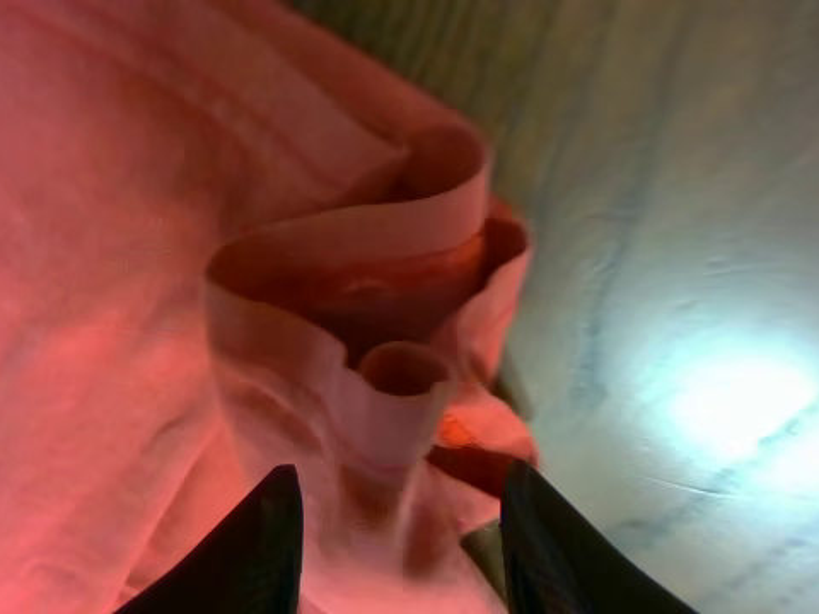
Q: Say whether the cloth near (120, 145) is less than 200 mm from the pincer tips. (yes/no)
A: Yes.
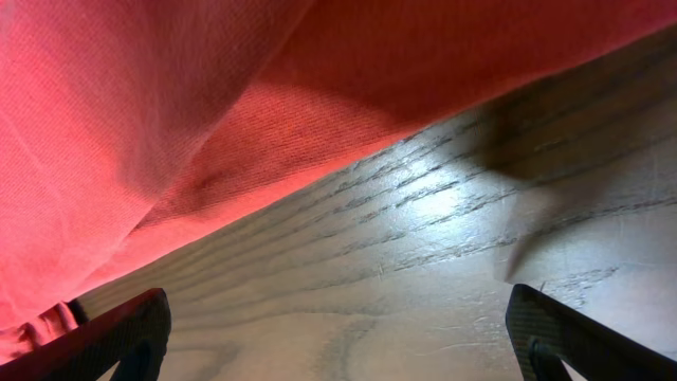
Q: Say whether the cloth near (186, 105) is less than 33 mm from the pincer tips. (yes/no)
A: No.
